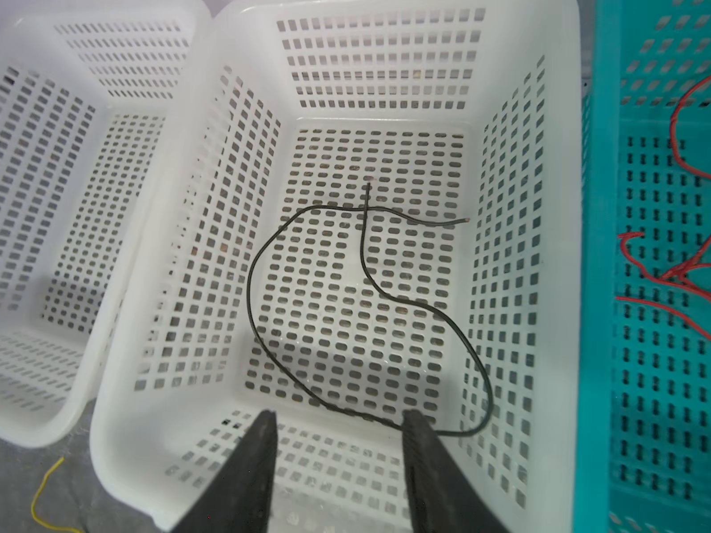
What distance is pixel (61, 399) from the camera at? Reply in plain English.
Somewhere near 8.7 inches.
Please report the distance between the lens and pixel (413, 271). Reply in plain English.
It's 10.5 inches away.
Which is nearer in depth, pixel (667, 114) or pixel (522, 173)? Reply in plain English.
Pixel (522, 173) is nearer.
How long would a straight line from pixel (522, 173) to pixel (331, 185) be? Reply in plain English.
Approximately 6.5 inches.
